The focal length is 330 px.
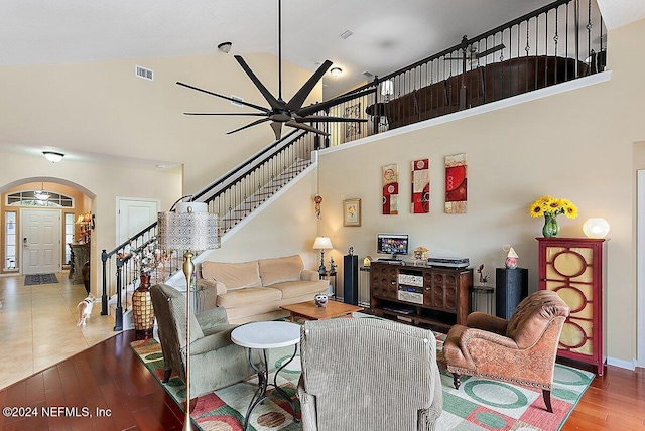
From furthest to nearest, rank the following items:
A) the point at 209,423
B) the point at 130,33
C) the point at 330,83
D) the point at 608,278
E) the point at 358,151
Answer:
the point at 330,83
the point at 358,151
the point at 130,33
the point at 608,278
the point at 209,423

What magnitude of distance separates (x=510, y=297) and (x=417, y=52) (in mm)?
6033

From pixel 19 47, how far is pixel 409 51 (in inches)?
280

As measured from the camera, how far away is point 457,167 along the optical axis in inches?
201

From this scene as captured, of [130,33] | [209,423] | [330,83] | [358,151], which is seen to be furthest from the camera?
[330,83]

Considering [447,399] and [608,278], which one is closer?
[447,399]

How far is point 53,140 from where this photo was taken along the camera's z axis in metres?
5.45

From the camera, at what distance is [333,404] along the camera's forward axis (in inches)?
75.9

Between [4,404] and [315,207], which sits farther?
[315,207]

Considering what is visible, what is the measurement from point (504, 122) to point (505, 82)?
742mm

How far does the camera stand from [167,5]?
454 cm

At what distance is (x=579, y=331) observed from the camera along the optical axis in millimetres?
3639

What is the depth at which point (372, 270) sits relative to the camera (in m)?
5.78

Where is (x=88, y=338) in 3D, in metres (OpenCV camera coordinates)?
(-3.20, 1.69, 4.55)

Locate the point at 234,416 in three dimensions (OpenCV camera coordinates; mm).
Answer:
(-718, 1637, 2711)

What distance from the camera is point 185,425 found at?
7.64 ft

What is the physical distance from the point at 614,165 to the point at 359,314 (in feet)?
12.9

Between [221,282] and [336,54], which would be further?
[336,54]

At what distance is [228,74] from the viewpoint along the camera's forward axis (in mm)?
7508

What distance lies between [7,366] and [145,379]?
1.69 meters

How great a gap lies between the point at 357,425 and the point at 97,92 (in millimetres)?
6573

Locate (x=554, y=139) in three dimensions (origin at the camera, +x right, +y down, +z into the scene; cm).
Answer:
(290, -95, 416)

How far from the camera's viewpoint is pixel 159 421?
104 inches
